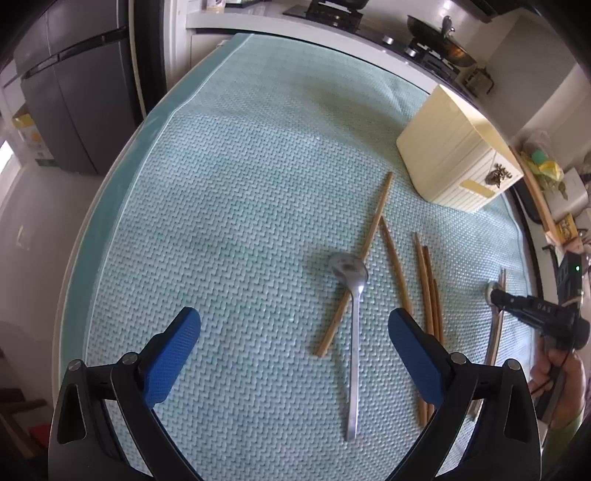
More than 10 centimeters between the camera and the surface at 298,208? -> yes
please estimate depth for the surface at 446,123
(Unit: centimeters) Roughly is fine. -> I'd estimate 20 centimeters.
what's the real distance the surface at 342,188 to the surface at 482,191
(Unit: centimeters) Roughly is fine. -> About 22 centimeters.
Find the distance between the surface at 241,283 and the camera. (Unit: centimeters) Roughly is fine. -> Close to 18 centimeters.
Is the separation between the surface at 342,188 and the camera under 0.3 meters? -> yes
